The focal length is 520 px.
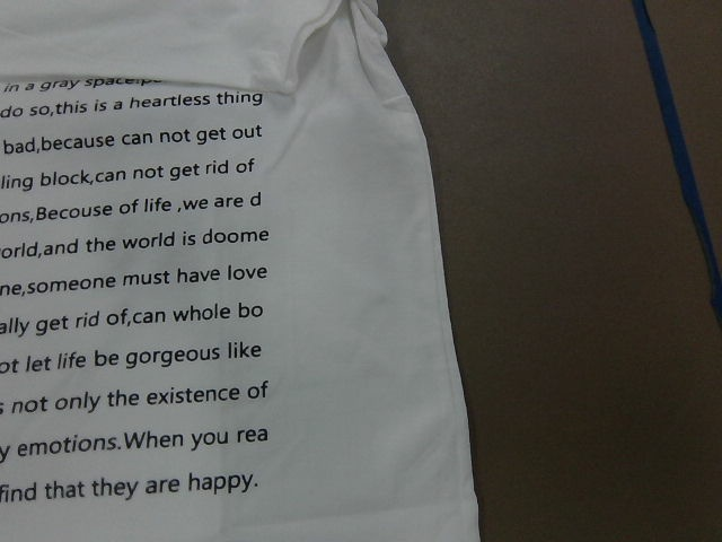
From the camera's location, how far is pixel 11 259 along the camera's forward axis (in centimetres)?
30.5

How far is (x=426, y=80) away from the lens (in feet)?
1.108

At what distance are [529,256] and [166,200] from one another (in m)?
0.219

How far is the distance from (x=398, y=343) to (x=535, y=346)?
0.250 feet

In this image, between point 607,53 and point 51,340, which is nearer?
point 51,340

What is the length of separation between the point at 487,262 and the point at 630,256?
83 mm

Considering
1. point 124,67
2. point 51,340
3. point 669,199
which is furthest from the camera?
point 124,67

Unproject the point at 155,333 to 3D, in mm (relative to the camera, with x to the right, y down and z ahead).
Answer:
(-116, 36, 293)

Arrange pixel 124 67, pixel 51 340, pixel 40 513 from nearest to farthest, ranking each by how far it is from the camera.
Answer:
pixel 40 513, pixel 51 340, pixel 124 67

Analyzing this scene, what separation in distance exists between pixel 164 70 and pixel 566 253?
0.275 m

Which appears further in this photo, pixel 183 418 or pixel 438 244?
pixel 438 244

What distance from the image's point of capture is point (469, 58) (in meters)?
0.341

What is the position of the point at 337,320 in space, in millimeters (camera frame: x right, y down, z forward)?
(-14, 29, 295)

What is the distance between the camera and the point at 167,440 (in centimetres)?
27.8

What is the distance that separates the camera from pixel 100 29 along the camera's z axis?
0.346 m

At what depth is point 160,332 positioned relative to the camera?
293mm

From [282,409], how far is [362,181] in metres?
0.141

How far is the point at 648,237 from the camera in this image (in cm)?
30.7

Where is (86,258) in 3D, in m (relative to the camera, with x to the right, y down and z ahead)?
(-0.161, -0.007, 0.305)

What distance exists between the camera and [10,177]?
31.9 centimetres

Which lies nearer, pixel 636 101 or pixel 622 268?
pixel 622 268

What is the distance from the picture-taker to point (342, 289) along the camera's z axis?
300 millimetres

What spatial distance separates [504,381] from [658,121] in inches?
7.59
